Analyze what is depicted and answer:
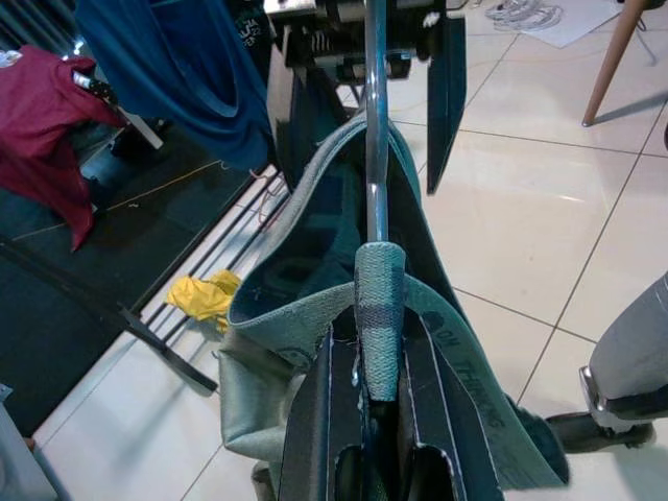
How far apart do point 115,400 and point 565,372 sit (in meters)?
1.030

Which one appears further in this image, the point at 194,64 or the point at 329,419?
the point at 194,64

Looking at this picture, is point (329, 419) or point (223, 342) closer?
point (329, 419)

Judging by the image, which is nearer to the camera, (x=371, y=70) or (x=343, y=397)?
(x=343, y=397)

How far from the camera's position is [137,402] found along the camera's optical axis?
103.0 cm

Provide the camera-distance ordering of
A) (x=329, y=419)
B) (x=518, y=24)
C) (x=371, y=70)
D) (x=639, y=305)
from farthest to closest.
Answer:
(x=518, y=24)
(x=639, y=305)
(x=371, y=70)
(x=329, y=419)

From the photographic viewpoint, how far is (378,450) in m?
0.074

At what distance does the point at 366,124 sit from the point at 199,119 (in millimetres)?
994

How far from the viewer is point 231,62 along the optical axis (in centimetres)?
92.3

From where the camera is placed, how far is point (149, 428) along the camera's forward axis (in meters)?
0.974

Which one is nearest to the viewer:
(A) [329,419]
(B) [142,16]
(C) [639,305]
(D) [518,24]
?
(A) [329,419]

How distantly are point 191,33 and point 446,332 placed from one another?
949 mm

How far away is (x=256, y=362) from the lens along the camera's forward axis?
140mm

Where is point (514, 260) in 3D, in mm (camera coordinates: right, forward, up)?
(386, 926, -25)

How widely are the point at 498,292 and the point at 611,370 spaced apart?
0.433 m

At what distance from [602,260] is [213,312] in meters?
0.860

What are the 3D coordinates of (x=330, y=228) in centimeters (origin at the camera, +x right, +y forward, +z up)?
(-0.3, 13.3, 0.7)

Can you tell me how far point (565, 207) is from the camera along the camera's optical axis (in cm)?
95.6

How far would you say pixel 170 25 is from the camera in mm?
856

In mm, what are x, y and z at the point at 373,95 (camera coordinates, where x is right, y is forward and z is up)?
(9, 112, 41)

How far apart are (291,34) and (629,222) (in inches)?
37.38

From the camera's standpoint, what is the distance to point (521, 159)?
1.077m

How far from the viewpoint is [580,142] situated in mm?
1044
